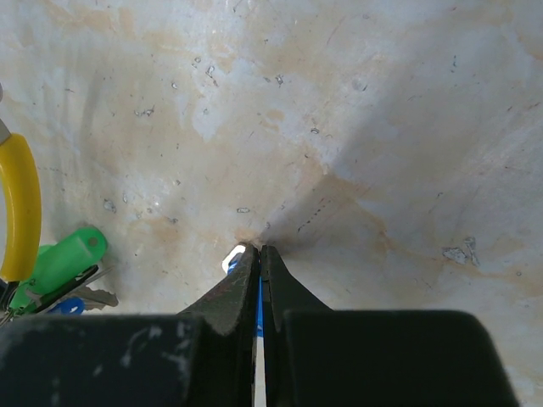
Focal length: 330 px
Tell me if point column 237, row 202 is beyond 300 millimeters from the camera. No.
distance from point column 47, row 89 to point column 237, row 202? Around 115 millimeters.
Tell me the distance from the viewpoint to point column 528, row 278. Around 113 millimeters.
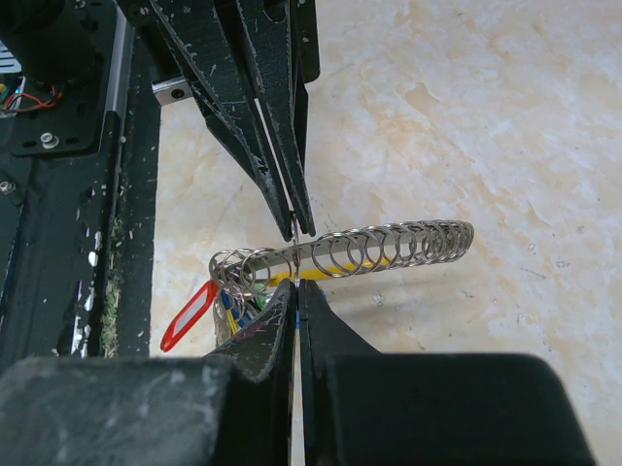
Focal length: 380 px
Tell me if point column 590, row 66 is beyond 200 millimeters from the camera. Yes.
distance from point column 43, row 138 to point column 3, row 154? Around 39 millimeters.
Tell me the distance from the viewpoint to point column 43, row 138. Around 314 millimeters.
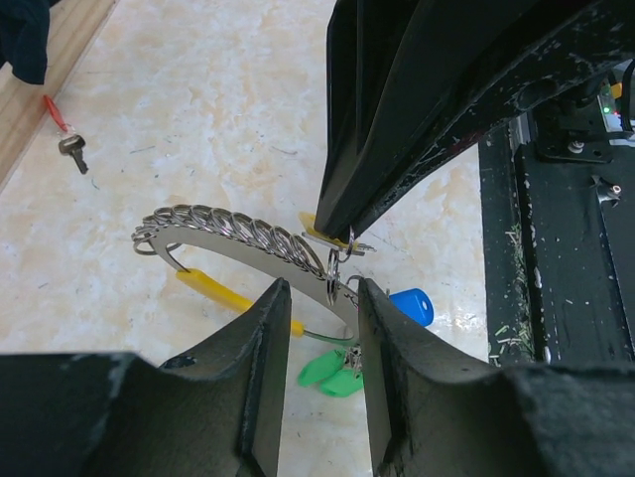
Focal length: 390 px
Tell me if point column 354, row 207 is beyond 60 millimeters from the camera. Yes.
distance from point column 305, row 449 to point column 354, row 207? Around 204 millimeters.
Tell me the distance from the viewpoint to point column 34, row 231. Around 339 millimeters.
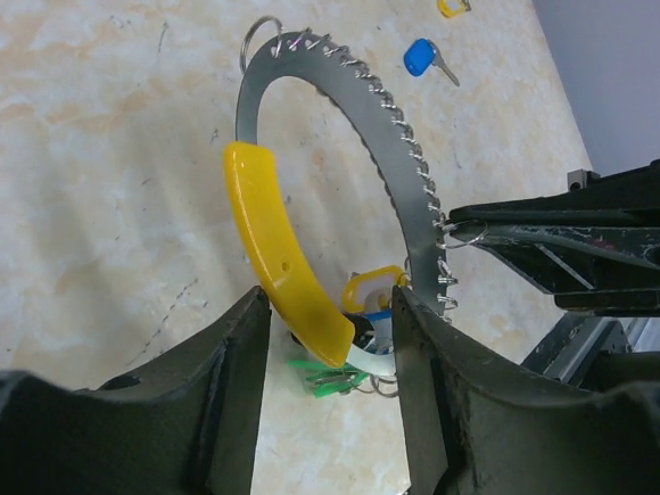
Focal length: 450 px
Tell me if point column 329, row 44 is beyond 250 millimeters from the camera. No.
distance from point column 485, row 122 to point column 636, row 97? Around 354 millimeters.
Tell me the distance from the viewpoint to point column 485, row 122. Around 440 millimeters.
